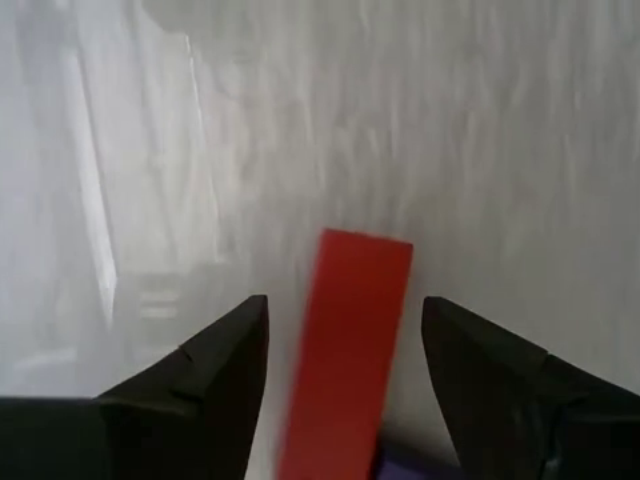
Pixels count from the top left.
What's the distance to the long red block at pixel (347, 350) from the camera position? Reply in plain English.
Answer: About 4.5in.
From where this photo was taken, how far away is the point at (343, 300)? Reply in plain English.
Answer: It's roughly 4.4in from the lens.
The point at (460, 336) or the point at (446, 164), which one's closer? Reply in plain English.
Answer: Looks like the point at (460, 336).
i need the depth for the point at (400, 80)
Reply in plain English.
Answer: I'd say 5.3in.
If I'm looking through this camera, how far away is the point at (78, 164)? Reply in plain English.
Answer: I'd say 4.8in.
What depth would a depth sensor at the camera report for the point at (363, 260)? Reply in plain English.
Answer: Estimated at 4.5in.
What's the spatial distance between the long red block at pixel (347, 350) and the point at (343, 300)? Reply in plain English.
Answer: About 0.5in apart.
